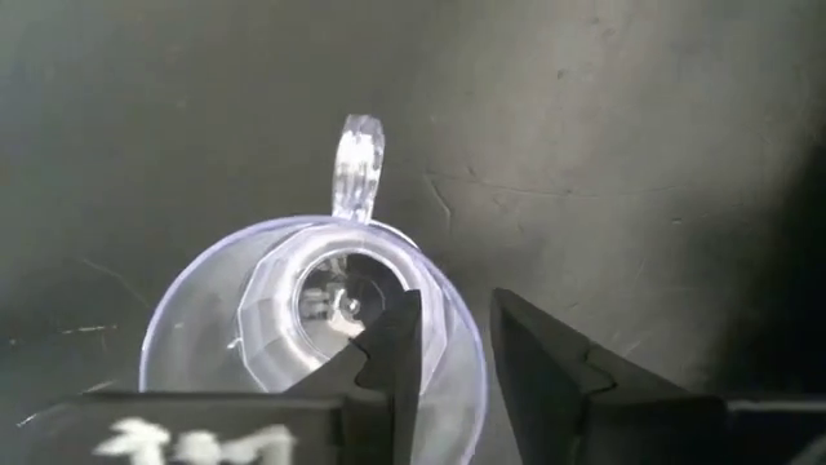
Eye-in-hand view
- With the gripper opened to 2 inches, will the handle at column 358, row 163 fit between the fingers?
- Yes
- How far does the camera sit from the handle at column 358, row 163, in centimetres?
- 17.0 centimetres
